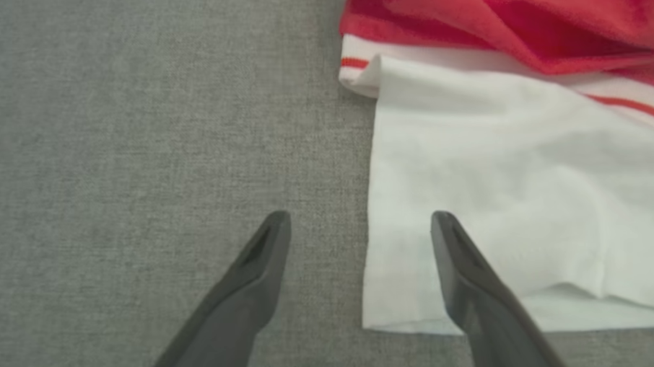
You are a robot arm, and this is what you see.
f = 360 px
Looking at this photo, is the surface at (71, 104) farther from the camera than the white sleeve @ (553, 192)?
yes
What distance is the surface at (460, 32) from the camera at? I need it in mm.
About 122 mm.
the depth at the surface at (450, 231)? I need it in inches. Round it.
4 in, roughly.
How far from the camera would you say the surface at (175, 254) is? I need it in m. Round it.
Looks like 0.12 m.
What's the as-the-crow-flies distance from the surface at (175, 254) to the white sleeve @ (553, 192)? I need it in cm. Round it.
Around 13 cm, point to point.
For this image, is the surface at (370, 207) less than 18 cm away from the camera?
yes
